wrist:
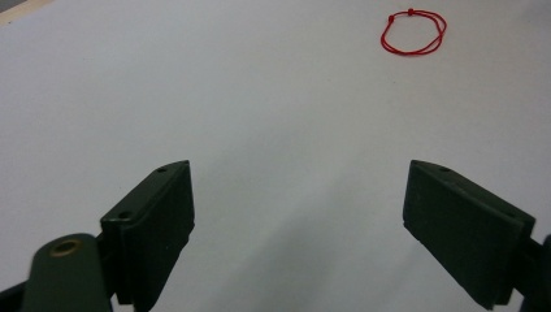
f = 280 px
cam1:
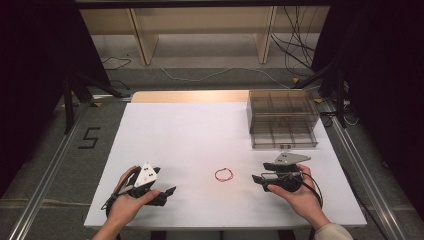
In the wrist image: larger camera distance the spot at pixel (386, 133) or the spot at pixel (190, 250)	spot at pixel (386, 133)
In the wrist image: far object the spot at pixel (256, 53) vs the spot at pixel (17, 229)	spot at pixel (256, 53)
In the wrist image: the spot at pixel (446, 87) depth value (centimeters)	18.8
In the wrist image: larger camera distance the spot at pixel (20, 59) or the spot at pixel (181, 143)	spot at pixel (20, 59)
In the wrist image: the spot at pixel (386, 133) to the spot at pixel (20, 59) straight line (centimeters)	32.3
